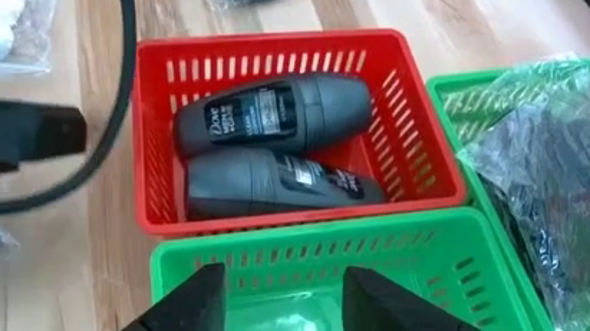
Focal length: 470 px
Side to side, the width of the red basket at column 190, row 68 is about 151 millimetres.
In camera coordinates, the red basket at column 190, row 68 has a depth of 262 millimetres.
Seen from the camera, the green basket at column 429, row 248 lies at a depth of 233 millimetres.
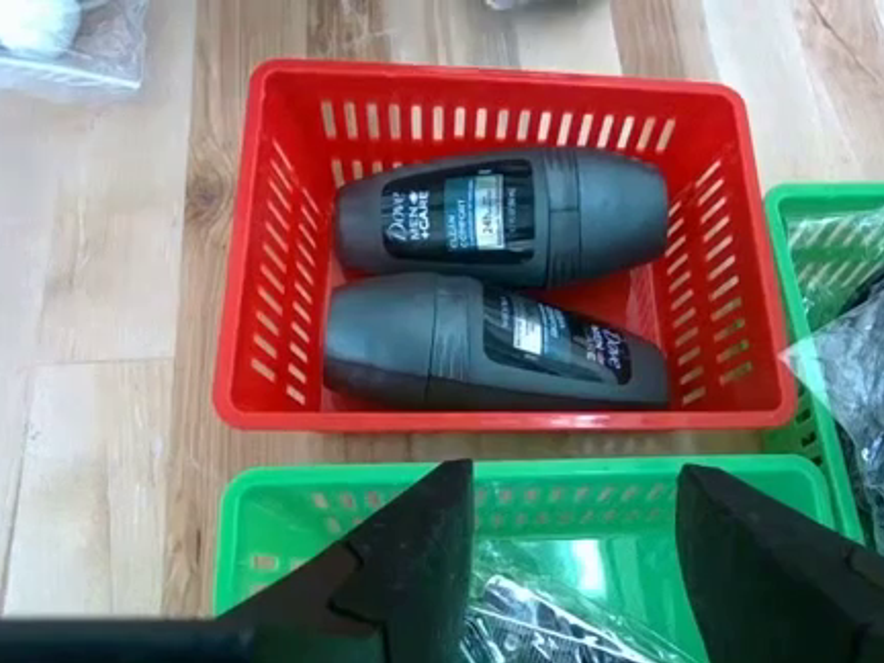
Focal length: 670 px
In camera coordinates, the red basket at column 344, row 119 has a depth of 213 millimetres.
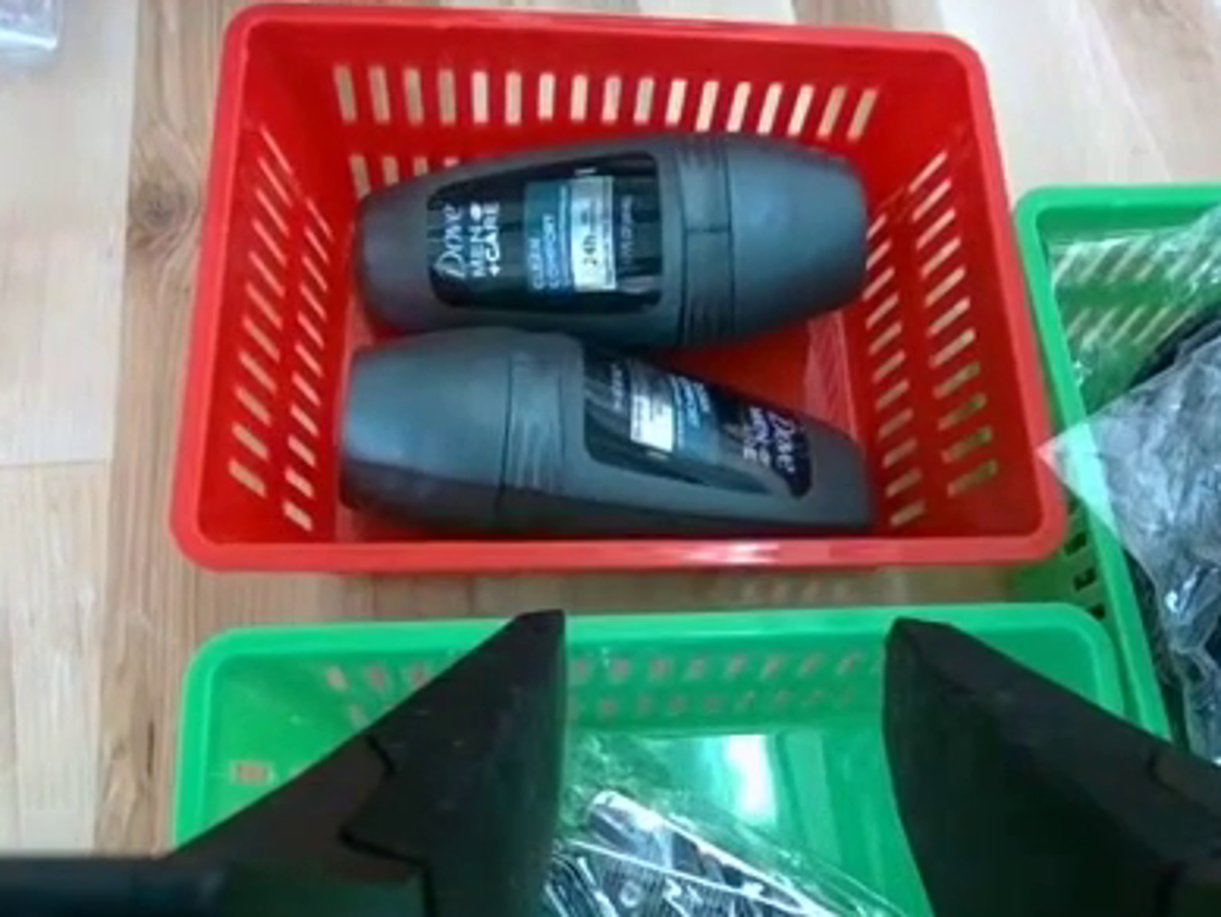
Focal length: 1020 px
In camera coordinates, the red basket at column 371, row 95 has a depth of 214 millimetres.
